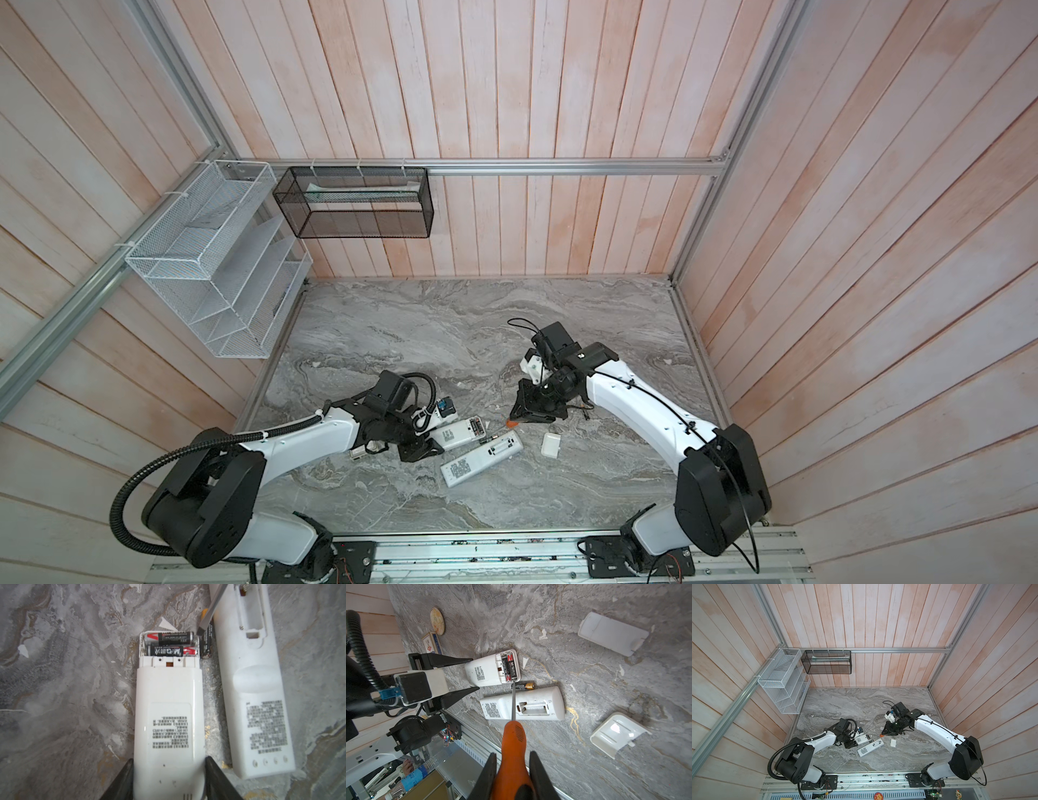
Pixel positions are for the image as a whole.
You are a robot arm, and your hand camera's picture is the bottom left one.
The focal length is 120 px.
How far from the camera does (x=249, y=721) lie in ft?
0.318

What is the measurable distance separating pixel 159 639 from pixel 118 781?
3.90 inches

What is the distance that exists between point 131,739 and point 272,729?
0.386ft

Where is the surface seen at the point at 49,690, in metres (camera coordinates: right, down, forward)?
(-0.106, -0.005, 0.107)

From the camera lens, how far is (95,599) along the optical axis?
118mm

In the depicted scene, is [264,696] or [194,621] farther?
[194,621]

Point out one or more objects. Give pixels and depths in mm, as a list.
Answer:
- shorter remote (168, 700): 91 mm
- tabletop (65, 677): 109 mm

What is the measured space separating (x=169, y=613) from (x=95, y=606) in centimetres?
7.1

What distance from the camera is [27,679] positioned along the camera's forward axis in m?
0.107

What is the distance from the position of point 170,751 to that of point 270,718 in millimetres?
85

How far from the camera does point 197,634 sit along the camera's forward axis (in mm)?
107

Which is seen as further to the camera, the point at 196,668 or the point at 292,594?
the point at 292,594

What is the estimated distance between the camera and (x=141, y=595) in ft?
0.397

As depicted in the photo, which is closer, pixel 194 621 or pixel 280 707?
pixel 280 707

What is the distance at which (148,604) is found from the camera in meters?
0.121

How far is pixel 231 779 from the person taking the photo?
0.359 feet

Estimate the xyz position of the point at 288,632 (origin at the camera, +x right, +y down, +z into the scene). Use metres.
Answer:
(0.126, -0.062, 0.128)

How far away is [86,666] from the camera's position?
111 mm
